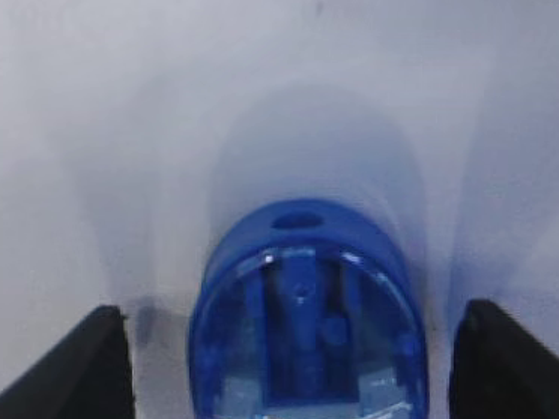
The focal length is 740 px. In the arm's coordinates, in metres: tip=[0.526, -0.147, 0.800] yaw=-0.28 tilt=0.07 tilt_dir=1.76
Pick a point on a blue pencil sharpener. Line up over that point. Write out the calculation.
Blue pencil sharpener: pixel (307, 340)
Where the gripper would land: (287, 324)
Error right in the picture ≈ 0.003 m
Error up in the picture ≈ 0.003 m
Picture right, in the arm's axes = (cos(yaw), sin(yaw)) = (cos(-0.28), sin(-0.28)) = (0.961, -0.276)
Picture up, in the arm's axes = (-sin(yaw), cos(yaw)) = (0.276, 0.961)
Move = error right × picture right + error up × picture up = 0.003 × (0.961, -0.276) + 0.003 × (0.276, 0.961) = (0.004, 0.002) m
Target = tip + move = (0.526, -0.147) + (0.004, 0.002) = (0.530, -0.145) m
Length of the move = √(0.004² + 0.002²) = 0.004 m
Lined up before the move (within 0.02 m)? 0.004 < 0.02, so yes
